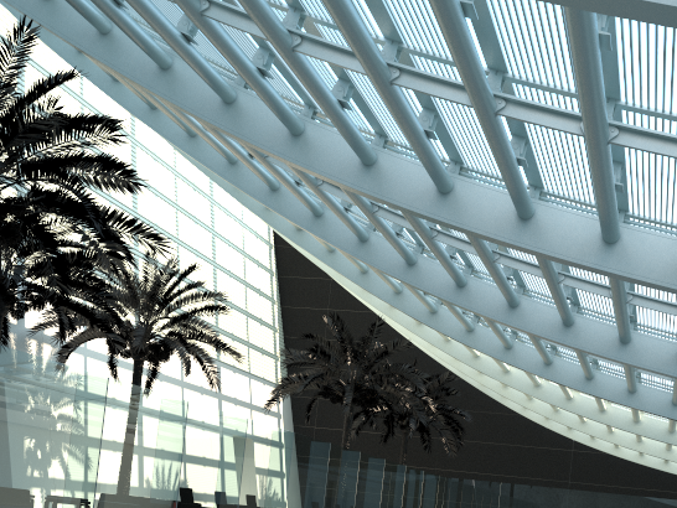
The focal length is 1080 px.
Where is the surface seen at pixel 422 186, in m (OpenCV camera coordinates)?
(0.94, -0.73, 12.42)

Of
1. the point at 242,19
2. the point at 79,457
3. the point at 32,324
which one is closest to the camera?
the point at 242,19

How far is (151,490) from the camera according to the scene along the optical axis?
17.5 m

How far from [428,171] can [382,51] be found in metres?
2.27

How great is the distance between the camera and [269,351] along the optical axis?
4349 cm

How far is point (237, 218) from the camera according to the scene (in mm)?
42839

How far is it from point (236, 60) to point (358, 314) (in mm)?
34132

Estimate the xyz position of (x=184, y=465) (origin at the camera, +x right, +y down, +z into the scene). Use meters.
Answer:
(-2.70, 3.64, 18.61)

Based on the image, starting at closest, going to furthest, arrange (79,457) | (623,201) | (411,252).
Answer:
(623,201), (79,457), (411,252)

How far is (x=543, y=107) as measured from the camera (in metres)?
9.10

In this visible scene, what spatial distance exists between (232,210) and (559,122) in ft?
111

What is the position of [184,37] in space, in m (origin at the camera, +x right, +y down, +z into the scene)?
(-1.59, -2.18, 12.00)

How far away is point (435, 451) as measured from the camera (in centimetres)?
4262

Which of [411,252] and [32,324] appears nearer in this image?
[411,252]

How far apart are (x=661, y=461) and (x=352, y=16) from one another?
34.6 m

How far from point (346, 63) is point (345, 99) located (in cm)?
172

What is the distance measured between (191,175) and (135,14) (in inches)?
1000

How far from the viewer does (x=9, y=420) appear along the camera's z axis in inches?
541

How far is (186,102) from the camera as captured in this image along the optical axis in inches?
532

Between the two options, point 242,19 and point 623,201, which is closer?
point 242,19

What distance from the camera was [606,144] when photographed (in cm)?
897

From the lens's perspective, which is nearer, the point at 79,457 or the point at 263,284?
the point at 79,457

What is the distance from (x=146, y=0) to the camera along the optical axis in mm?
11201
